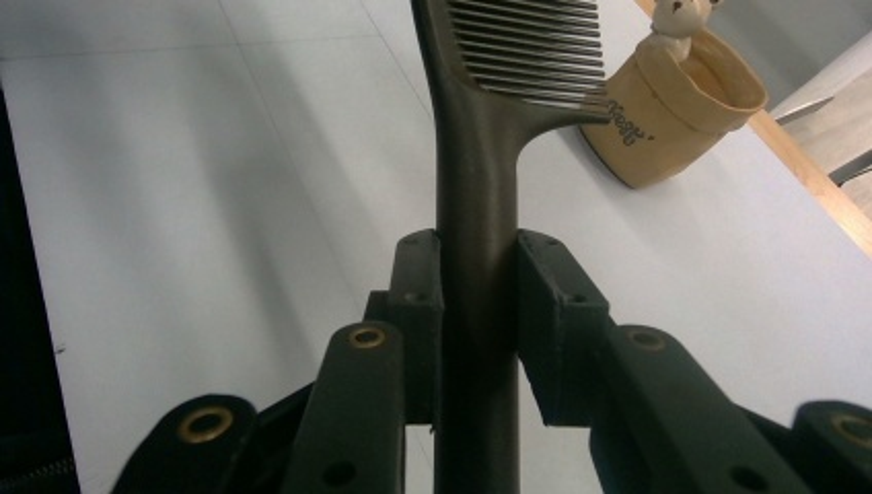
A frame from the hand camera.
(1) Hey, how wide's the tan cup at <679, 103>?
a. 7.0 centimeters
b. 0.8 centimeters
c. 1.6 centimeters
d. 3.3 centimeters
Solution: a
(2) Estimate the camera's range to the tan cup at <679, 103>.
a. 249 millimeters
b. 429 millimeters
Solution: a
